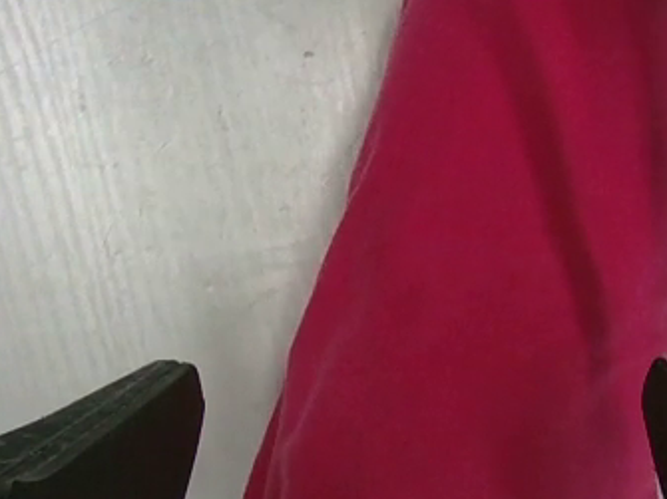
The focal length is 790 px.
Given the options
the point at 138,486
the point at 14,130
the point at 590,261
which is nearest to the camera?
the point at 138,486

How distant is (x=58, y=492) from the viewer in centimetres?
9.9

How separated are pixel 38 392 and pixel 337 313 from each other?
0.297 ft

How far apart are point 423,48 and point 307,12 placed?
0.056m

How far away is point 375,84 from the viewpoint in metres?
0.217

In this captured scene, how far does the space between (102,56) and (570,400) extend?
14.8cm

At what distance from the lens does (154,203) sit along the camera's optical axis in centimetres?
21.4

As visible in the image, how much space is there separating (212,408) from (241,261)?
0.132ft

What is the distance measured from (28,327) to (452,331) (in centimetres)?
11.8

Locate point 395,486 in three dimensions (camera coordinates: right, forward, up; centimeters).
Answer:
(1.2, 14.9, -4.6)

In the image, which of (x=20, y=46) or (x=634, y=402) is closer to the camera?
(x=634, y=402)

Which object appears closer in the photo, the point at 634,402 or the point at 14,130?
the point at 634,402

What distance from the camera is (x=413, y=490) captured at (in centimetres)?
14.9

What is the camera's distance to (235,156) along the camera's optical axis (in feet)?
0.705

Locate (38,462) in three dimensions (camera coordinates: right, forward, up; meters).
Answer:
(-0.035, 0.098, -0.026)

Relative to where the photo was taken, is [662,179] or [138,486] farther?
[662,179]

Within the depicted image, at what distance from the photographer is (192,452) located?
0.489ft

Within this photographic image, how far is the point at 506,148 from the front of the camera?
0.158 meters

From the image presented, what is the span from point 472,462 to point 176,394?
5.7 centimetres

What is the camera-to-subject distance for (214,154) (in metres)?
0.215

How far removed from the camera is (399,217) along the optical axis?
162 mm

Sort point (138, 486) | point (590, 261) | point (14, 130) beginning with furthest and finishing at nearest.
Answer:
point (14, 130)
point (590, 261)
point (138, 486)

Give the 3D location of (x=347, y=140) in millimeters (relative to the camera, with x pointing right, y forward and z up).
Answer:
(4, 216, 30)
